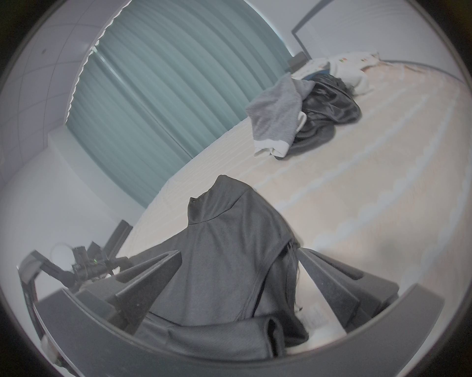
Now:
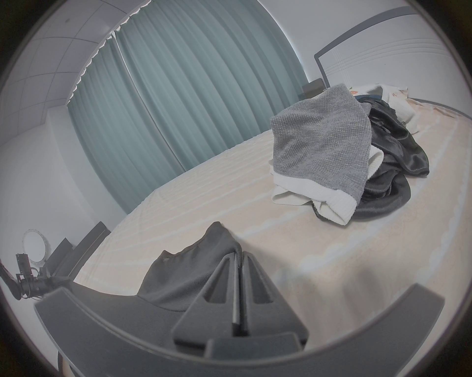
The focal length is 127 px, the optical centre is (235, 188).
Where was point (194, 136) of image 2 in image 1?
[194, 125]
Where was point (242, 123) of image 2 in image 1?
[236, 105]
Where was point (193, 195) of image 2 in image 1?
[204, 170]
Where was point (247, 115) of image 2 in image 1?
[240, 96]
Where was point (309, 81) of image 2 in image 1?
[292, 55]
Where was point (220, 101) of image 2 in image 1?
[212, 88]
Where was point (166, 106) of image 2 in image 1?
[163, 102]
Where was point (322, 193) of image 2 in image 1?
[273, 144]
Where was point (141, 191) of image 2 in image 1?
[155, 185]
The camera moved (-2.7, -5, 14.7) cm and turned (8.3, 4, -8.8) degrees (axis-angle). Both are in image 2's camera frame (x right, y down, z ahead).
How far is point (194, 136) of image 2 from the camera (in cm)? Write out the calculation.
Same point in image 1: (194, 125)
Lens distortion: too large to triangulate
Estimated depth: about 132.8 cm
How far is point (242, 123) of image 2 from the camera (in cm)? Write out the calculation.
Same point in image 1: (236, 105)
Lens distortion: too large to triangulate
Estimated depth: about 125.9 cm
